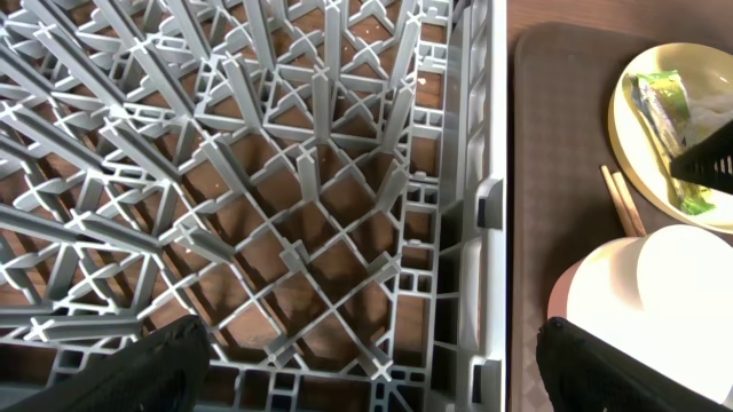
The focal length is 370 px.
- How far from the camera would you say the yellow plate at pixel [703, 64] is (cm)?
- around 35.2 centimetres
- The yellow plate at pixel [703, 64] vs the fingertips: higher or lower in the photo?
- higher
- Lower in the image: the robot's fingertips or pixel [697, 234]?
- the robot's fingertips
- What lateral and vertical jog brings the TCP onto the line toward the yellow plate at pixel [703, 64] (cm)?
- 31.9 centimetres right, 3.9 centimetres up
